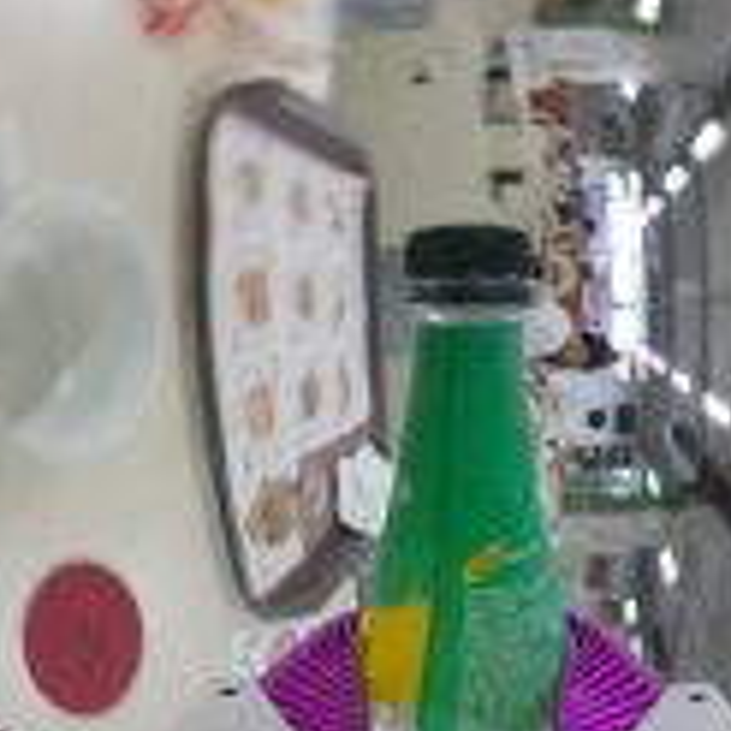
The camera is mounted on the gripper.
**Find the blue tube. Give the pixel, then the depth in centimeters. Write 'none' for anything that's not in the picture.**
none

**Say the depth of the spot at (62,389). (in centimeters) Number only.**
20.4

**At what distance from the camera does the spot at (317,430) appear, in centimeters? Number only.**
47.7

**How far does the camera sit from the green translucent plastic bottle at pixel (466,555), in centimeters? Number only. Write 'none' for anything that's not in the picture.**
9.3

